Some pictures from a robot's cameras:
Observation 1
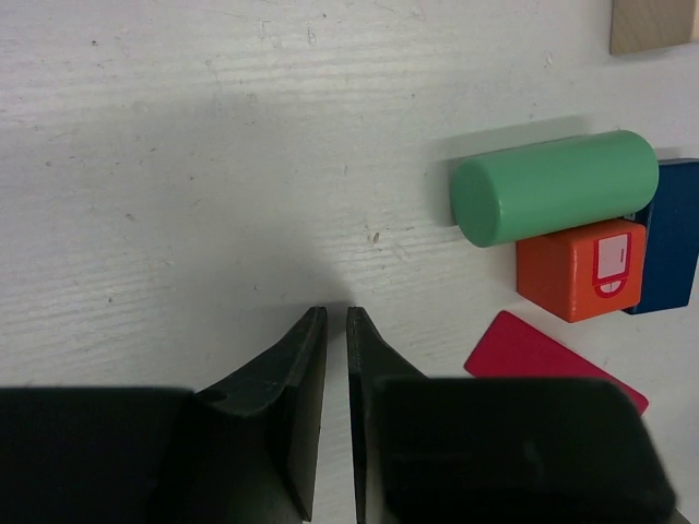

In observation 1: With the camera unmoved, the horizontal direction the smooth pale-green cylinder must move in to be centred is left.
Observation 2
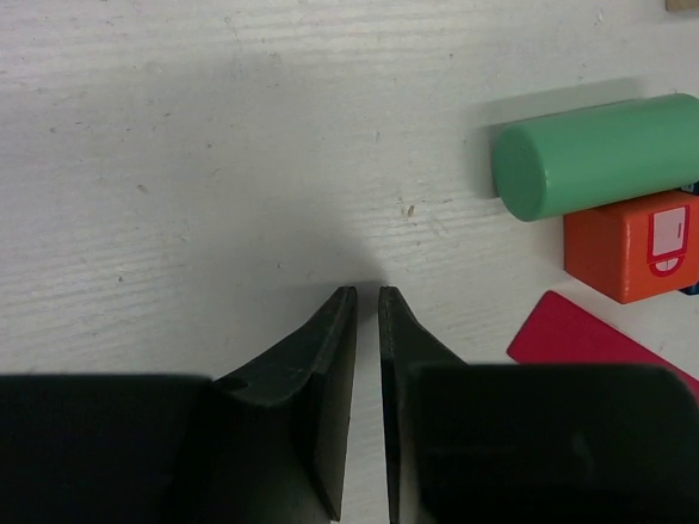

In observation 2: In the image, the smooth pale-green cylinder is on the right.
